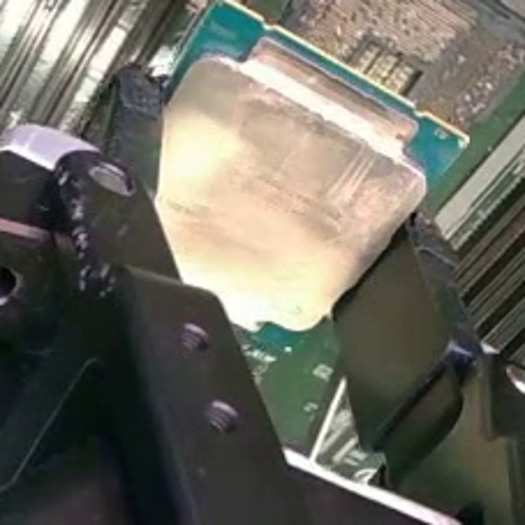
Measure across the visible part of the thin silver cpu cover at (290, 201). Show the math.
Actual size: about 4.0 cm
Edges: (165, 130), (378, 252)
Size in the image = sqrt((378 - 165)^2 + (252 - 130)^2) = 245 px
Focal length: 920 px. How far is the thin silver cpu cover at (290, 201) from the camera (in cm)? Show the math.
Distance from the camera = focal length * actual size / size in the image = 920 * 4.0 / 245 = 15.0 cm
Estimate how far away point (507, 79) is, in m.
0.194
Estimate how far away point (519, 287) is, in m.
0.226
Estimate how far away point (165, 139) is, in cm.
13.9
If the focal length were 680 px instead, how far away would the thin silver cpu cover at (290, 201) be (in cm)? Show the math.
Distance from the camera = focal length * actual size / size in the image = 680 * 4.0 / 245 = 11.1 cm
